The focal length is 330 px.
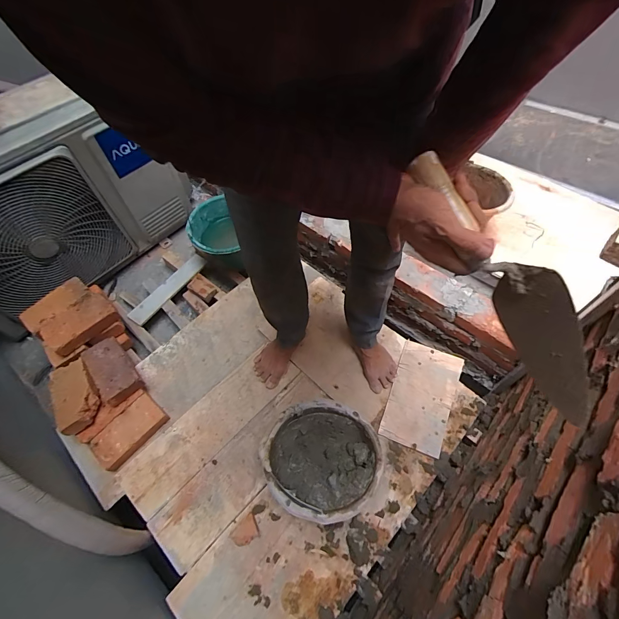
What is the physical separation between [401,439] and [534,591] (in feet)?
1.878

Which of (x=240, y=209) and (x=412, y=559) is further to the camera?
(x=412, y=559)

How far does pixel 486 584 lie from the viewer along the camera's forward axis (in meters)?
0.407

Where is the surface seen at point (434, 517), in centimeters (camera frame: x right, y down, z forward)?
(29.5, 49.0, 77.6)

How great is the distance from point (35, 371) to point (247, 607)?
90.8 centimetres

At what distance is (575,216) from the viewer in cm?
114.6

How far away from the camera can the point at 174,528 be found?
78.7 cm

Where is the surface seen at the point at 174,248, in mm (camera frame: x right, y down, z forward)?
(-523, -236, 1278)

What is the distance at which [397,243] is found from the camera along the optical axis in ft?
2.037

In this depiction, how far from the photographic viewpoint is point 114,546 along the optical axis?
0.693m

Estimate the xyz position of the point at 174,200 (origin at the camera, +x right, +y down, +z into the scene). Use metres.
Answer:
(-0.516, -0.416, 1.260)

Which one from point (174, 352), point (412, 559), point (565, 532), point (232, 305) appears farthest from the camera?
point (232, 305)

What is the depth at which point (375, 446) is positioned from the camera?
730 mm

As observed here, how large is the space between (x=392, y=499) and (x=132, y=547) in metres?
0.612

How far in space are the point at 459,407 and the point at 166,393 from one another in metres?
0.839

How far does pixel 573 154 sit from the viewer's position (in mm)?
1294

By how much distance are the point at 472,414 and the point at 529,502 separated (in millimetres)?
511

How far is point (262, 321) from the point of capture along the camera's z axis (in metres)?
1.067

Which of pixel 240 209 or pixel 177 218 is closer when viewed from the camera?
pixel 240 209

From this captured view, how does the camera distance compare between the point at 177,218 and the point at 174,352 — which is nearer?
the point at 174,352

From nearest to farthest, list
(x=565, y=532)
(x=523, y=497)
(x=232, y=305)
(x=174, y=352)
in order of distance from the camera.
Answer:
(x=565, y=532)
(x=523, y=497)
(x=174, y=352)
(x=232, y=305)

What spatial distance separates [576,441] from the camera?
0.430 metres

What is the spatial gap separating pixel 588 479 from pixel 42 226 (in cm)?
126.9
